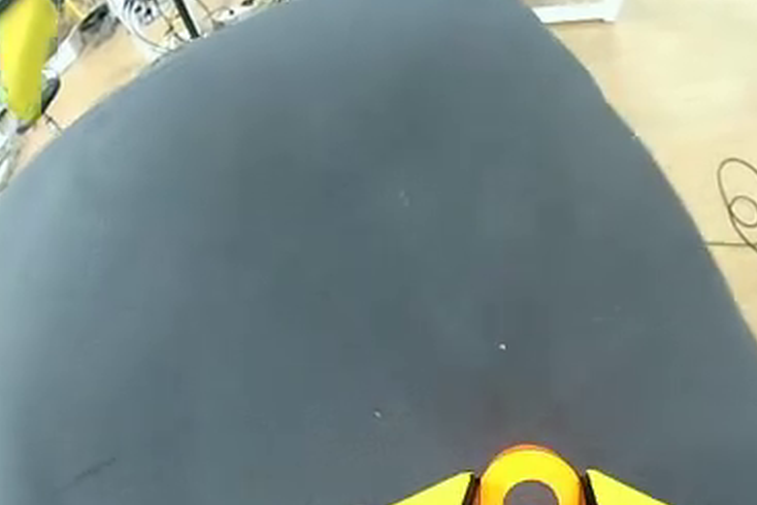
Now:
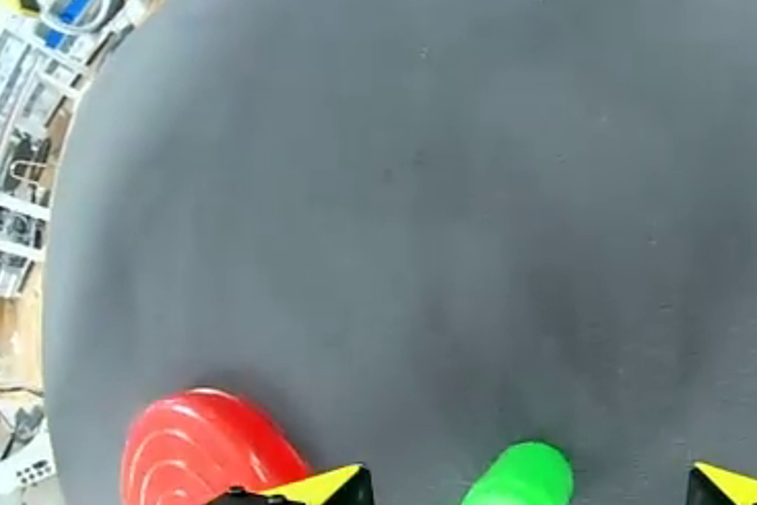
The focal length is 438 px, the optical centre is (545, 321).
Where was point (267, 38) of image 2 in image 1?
[185, 290]
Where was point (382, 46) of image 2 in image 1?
[329, 382]
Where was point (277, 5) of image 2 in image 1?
[193, 234]
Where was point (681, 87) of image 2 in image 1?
[649, 479]
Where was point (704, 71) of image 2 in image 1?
[671, 455]
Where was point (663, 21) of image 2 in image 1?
[637, 391]
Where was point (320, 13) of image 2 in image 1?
[246, 283]
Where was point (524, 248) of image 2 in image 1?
out of view
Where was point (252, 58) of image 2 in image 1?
[171, 317]
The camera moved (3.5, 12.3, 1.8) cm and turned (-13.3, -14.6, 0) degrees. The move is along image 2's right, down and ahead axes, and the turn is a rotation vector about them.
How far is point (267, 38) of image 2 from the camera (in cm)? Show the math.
In image 1: (185, 290)
Lens distortion: too large to triangulate
Depth by eye ≈ 19.7 cm
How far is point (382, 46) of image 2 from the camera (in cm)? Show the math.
In image 1: (329, 382)
Lens distortion: too large to triangulate
Depth by eye ≈ 17.9 cm
